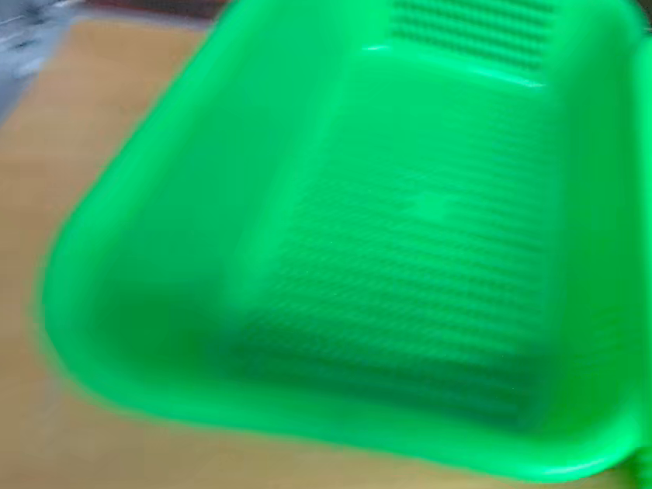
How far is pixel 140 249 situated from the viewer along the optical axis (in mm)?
278

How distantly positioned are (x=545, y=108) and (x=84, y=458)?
0.366 m

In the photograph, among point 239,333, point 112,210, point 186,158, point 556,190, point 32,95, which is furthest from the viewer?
point 32,95

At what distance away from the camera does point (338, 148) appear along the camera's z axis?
409 mm

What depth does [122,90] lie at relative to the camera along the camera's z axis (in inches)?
17.95

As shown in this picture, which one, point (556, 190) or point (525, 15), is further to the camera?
point (525, 15)

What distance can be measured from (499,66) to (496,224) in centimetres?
15.2

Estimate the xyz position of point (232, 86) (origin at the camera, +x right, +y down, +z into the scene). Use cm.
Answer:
(-4.7, -8.3, 32.6)

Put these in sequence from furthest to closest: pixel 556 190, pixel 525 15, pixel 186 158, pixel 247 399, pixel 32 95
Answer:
pixel 32 95 > pixel 525 15 > pixel 556 190 > pixel 186 158 > pixel 247 399

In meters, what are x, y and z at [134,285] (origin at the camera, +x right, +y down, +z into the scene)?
(-0.078, 0.017, 0.277)

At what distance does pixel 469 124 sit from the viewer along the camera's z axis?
1.330ft

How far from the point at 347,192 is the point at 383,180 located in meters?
0.027

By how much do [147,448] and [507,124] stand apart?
0.306 metres

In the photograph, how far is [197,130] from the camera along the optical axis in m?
0.301

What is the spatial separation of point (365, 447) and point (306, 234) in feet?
0.588

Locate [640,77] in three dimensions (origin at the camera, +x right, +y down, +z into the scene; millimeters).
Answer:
(195, -100, 286)

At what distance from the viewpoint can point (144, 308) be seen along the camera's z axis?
0.929 feet

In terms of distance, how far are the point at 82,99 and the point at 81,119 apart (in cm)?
1.9

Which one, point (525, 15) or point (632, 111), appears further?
point (525, 15)

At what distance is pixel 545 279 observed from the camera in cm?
32.2

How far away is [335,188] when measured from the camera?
388mm

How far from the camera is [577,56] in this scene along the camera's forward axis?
0.381 metres

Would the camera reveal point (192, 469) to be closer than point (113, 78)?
Yes
